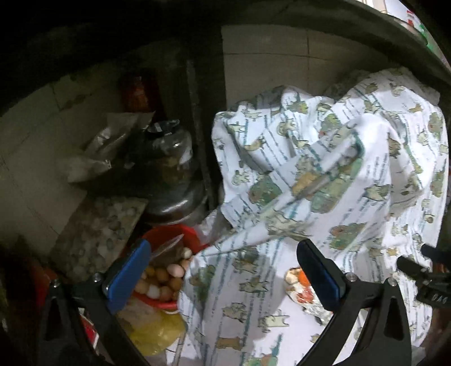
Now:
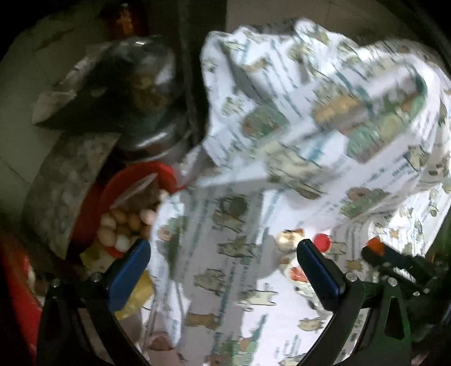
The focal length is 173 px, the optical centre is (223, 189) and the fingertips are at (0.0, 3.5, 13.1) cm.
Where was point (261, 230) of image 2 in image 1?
[271, 269]
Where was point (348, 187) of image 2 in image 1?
[329, 227]
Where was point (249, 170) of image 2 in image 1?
[256, 228]
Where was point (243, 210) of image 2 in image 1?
[256, 256]
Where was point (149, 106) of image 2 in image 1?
[174, 180]
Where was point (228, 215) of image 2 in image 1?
[245, 261]
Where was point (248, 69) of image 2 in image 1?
[249, 148]
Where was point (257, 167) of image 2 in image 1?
[261, 226]
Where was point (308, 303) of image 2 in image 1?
[316, 320]
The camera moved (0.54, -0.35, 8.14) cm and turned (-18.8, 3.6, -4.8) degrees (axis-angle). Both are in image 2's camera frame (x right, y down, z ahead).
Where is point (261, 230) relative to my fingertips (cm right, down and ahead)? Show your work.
In image 1: (271, 269)
Lens distortion: too large to triangulate
Depth by eye ≈ 21.4 cm
Right of the camera ≈ 4.8 cm
Down from the camera ≈ 5.2 cm
From the fingertips = (right, down, depth) − fingertips = (4.8, 5.2, 21.4) − (0.0, 3.5, 13.1) = (4.8, 1.7, 8.3) cm
Would closing now pinch that exact spot? no
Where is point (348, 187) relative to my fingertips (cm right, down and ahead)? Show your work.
In image 1: (329, 227)
Lens distortion: too large to triangulate
Depth by eye ≈ 14.0 cm
Right of the camera ≈ 12.4 cm
Down from the camera ≈ -0.2 cm
From the fingertips = (right, down, depth) − fingertips = (12.4, -0.2, 14.0) − (0.0, 3.5, 13.1) = (12.4, -3.7, 0.9) cm
Would closing now pinch that exact spot? no
